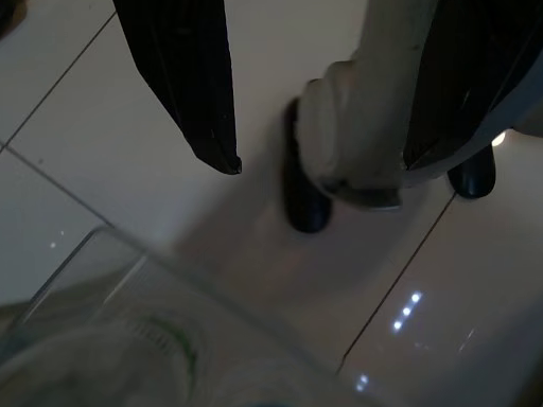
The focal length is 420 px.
- Does the camera see the spot at pixel (379, 271) from a shorter distance than the spot at pixel (498, 50)?
- no
- distance from camera to the spot at pixel (186, 123) in centimeters? A rough figure will do.
- 9 centimetres
- The spot at pixel (489, 83) — depth in centimeters? A rough figure will do.
- 7 centimetres
- Depth to the spot at pixel (171, 230), please. (Unit: centimeters) A rough figure will do.
- 62 centimetres
- Range to the spot at pixel (156, 211) in centimeters? A rough figure will do.
- 62 centimetres
- Guess how far the spot at pixel (506, 183) is from the lens. (Unit: centimeters) A rough figure will do.
- 62 centimetres
- What is the direct line distance between the spot at pixel (379, 271) and the spot at pixel (498, 50) in centimeters? A rough figure will do.
- 58 centimetres
- Please determine how far apart the spot at pixel (156, 211) and the spot at pixel (171, 230) are. (Unit: centimeters) A rough figure will do.
- 4 centimetres
